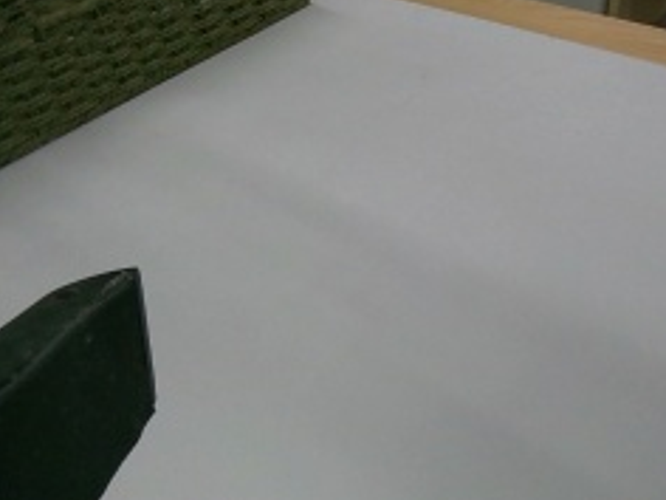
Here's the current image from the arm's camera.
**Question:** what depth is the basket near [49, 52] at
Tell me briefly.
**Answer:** 410 mm or so.

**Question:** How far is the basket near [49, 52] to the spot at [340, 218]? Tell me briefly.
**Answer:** roughly 229 mm

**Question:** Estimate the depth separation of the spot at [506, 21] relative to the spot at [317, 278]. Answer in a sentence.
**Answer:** That's about 208 mm.

